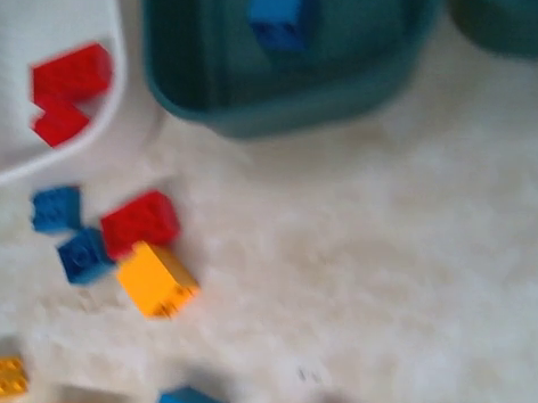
left or right: which way does the orange lego at pixel x=160, y=285 go to reach the blue lego at pixel x=282, y=16?

right

Is the orange lego at pixel x=160, y=285 too wide for a 4 inches grip?

No

If someone slid the orange lego at pixel x=160, y=285 over to the blue lego at pixel x=282, y=16, would it travel up or down in the frame?

up

